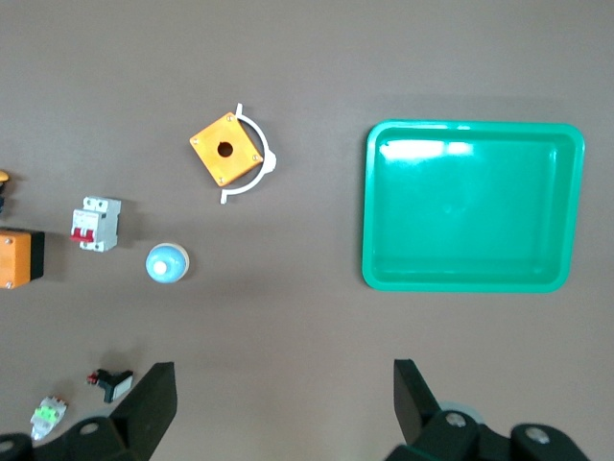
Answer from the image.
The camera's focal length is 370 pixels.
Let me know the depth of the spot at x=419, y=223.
About 23.6 inches.
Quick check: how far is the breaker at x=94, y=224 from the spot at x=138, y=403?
About 19.3 inches.
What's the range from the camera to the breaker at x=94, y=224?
About 20.9 inches.
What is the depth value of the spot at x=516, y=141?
About 22.8 inches.
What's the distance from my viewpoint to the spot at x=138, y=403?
About 4.6 inches.
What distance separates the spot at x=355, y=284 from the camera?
About 24.1 inches.
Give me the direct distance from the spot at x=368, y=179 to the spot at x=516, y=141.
About 9.6 inches.
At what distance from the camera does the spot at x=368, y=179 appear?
About 22.2 inches.
